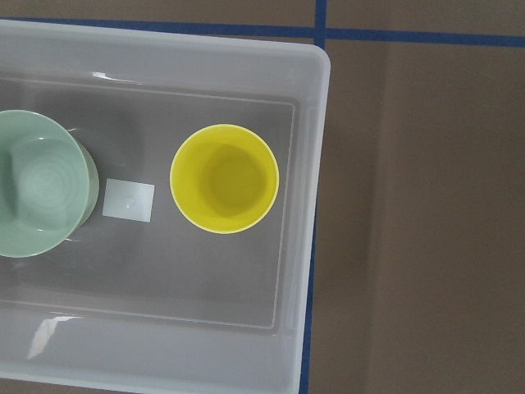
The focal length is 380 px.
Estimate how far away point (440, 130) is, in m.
0.346
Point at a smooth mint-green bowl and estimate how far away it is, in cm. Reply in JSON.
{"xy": [47, 171], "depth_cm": 35.2}
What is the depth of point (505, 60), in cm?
34.4
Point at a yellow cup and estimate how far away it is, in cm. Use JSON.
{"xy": [225, 170], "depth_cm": 34.6}
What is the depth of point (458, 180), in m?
0.346
